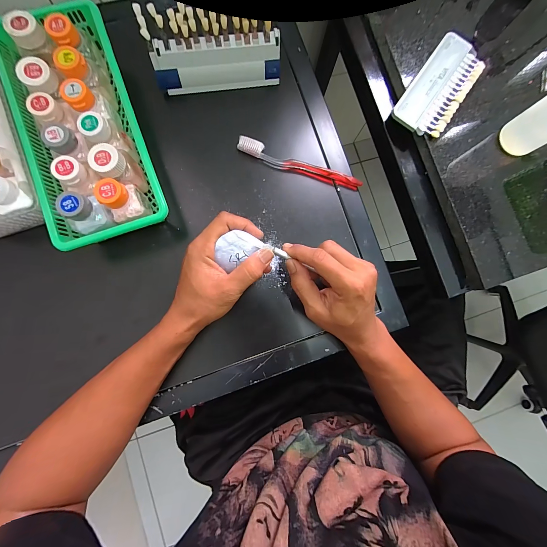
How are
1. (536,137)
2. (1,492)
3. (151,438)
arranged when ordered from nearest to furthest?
(1,492) → (536,137) → (151,438)

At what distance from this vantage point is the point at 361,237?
1.245ft

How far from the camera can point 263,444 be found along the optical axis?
15.54 inches

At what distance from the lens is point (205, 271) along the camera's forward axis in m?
0.278

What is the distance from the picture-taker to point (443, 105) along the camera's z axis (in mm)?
333

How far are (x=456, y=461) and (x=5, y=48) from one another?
2.559 ft

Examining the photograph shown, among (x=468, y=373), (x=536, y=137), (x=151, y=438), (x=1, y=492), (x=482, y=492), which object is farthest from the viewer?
(x=468, y=373)

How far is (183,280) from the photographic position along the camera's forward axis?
0.933 feet

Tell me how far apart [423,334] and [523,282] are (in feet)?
3.611

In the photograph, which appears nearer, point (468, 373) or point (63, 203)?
point (63, 203)

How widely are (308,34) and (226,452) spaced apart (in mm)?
912

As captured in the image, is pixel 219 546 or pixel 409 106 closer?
pixel 219 546

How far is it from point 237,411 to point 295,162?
1.397 ft

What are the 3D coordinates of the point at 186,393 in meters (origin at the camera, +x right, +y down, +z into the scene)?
(-0.116, 0.160, 0.337)

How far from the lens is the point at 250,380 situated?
0.346 meters

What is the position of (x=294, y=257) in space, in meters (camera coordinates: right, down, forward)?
(0.024, -0.018, 0.287)

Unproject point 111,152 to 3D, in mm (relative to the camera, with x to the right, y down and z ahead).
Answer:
(-186, -139, 292)

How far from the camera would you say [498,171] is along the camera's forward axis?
33.8 centimetres

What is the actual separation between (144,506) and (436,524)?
118.6 cm

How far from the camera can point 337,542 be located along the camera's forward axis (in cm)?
22.6

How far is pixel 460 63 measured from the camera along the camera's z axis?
0.342 meters

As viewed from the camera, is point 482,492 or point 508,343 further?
point 508,343

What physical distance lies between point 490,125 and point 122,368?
54.8 centimetres
